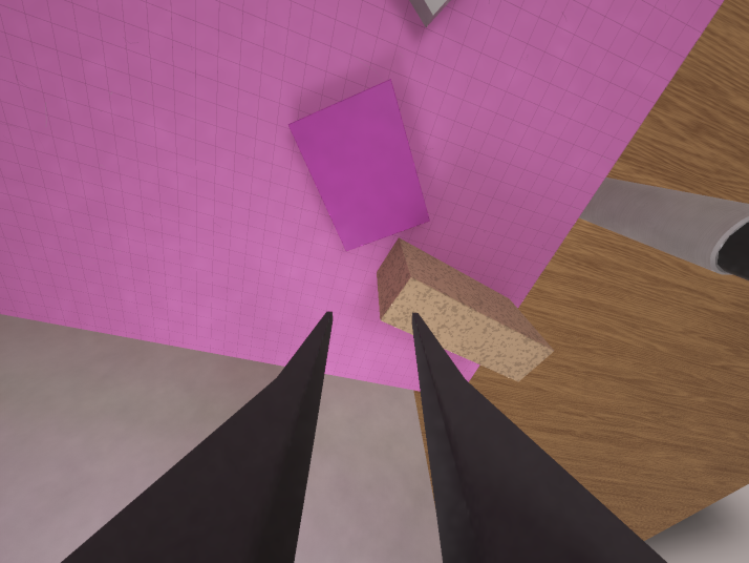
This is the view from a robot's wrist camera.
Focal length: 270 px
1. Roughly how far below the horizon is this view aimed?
61°
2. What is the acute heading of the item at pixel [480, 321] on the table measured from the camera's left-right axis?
30°
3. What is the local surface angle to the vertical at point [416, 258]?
0°
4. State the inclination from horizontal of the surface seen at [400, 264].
90°
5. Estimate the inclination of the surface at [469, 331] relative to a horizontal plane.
0°
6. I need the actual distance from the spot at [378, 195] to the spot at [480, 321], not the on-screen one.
17 cm
